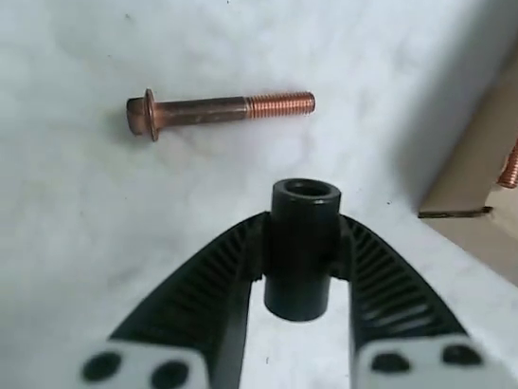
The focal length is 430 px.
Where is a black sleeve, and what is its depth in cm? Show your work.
Pixel: (301, 248)
Opposite edges: (306, 178), (306, 321)
Size in the image = 321 - 178 = 143 px
Actual size ≈ 4.1 cm
Distance from the camera = focal length * actual size / size in the image = 430 * 4.1 / 143 = 12.3 cm
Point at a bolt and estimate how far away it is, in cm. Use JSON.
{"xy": [219, 108], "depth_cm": 17.0}
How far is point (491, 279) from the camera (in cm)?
18.8
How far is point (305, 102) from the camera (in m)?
0.178
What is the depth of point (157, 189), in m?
0.170
